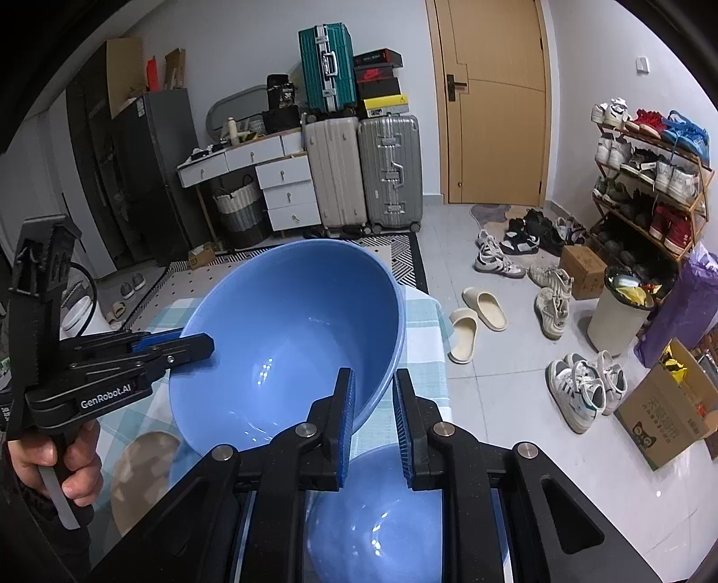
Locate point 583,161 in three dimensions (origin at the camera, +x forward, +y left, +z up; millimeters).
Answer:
(1456, -1677, 1172)

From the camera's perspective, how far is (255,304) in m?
0.228

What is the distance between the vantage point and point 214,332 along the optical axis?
0.208m

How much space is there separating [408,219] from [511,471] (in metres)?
1.932

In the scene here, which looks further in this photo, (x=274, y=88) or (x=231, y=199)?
(x=231, y=199)

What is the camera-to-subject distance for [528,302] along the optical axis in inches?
48.56

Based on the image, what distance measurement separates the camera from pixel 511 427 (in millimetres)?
795

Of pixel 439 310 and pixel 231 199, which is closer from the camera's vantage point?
pixel 439 310

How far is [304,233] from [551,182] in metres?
2.351

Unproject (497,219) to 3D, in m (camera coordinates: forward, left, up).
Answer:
(1.976, -1.006, 0.714)

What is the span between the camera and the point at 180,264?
202.9 cm

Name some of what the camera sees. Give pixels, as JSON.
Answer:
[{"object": "bin", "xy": [623, 314]}, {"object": "beige plate", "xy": [143, 470]}]

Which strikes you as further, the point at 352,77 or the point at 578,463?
the point at 352,77

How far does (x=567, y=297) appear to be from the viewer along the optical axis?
1.077 m

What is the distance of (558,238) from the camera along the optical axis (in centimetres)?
149.8

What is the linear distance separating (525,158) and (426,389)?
2.520m

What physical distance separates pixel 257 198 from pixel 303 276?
6.831ft

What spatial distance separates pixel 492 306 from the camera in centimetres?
120.3
